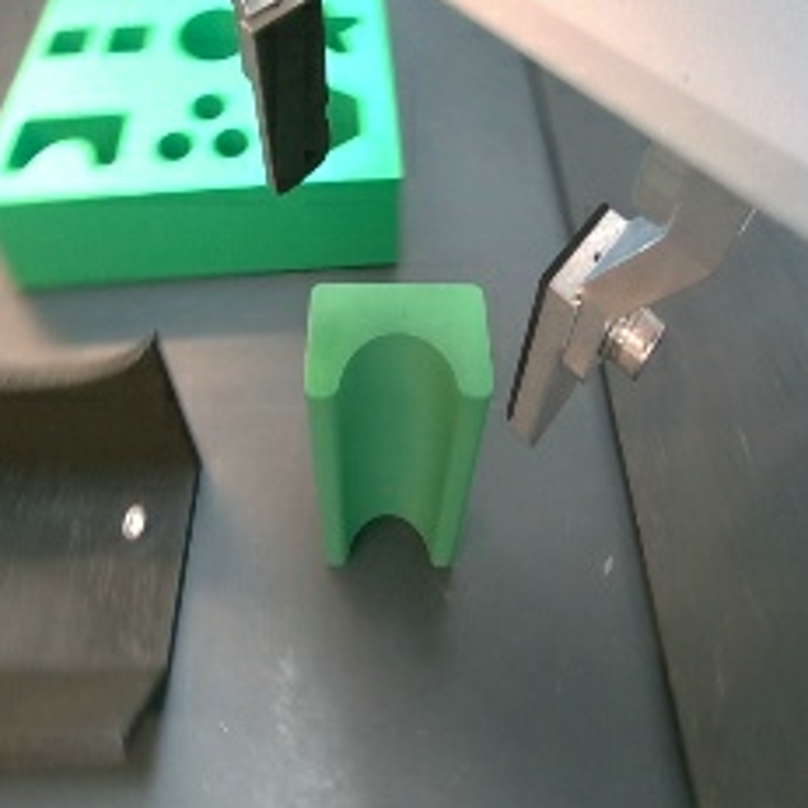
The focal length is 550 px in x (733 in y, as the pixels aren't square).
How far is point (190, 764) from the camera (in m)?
0.210
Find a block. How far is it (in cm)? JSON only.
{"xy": [400, 379], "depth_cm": 19.3}
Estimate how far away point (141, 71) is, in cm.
33.7
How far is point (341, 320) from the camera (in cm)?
18.1
